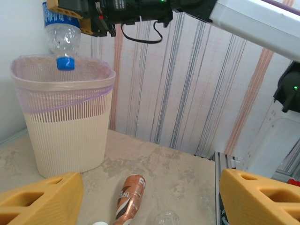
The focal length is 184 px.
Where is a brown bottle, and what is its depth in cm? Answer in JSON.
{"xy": [129, 197], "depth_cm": 44.3}
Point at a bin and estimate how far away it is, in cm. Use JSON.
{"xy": [65, 135], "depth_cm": 46.2}
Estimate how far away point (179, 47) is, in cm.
66.0
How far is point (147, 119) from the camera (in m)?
0.81
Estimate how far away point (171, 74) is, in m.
0.70
